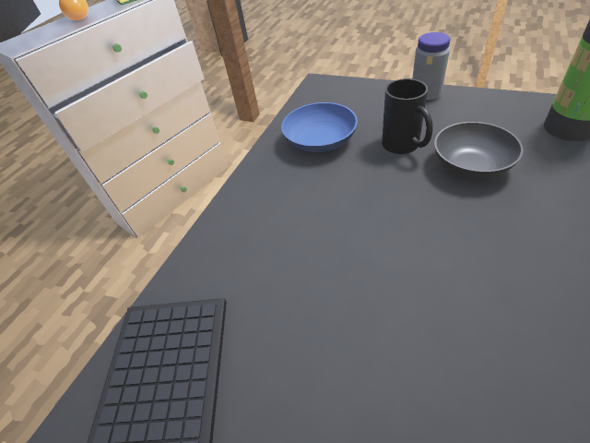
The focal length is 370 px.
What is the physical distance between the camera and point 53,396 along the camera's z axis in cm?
123.7

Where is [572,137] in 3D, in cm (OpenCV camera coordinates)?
(45.8, -13.8, 60.6)

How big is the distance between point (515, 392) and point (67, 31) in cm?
145.5

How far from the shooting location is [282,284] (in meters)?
0.492

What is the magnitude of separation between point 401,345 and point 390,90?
0.408 m

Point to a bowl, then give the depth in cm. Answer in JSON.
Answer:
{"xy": [319, 126], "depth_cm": 71.8}

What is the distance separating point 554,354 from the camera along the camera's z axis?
392 millimetres

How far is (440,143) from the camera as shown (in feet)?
1.991

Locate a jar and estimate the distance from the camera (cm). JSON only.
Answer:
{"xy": [431, 62], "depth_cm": 67.5}

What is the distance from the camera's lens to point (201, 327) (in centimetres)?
44.5

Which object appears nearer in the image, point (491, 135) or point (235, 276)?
point (235, 276)

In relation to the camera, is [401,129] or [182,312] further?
[401,129]

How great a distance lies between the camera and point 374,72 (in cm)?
243.8

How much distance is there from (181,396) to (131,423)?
0.055m

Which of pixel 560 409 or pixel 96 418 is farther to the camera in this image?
pixel 96 418

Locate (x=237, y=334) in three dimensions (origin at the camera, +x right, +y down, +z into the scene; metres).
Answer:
(-0.071, 0.139, 0.452)

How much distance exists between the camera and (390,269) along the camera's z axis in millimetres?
488

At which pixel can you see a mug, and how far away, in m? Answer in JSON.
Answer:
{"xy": [406, 116], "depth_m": 0.586}

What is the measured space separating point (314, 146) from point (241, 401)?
404mm

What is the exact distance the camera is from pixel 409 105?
1.873 feet
